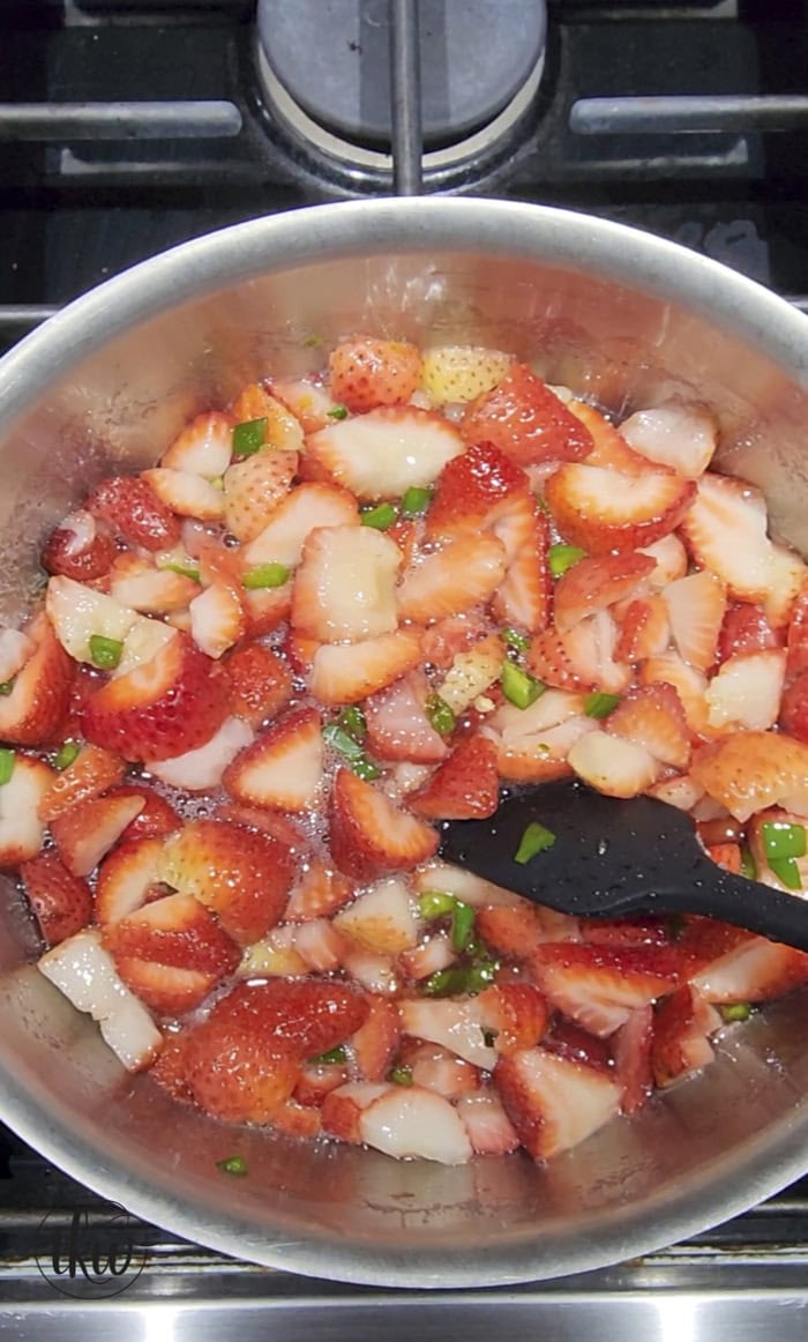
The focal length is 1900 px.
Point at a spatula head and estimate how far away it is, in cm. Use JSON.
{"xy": [583, 851], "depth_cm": 45.0}
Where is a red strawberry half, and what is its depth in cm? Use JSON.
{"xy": [158, 705], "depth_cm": 44.9}
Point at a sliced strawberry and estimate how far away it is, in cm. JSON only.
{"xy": [386, 452], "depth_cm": 46.7}
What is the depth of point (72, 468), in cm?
46.3
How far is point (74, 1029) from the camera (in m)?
0.460
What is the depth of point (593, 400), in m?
0.483
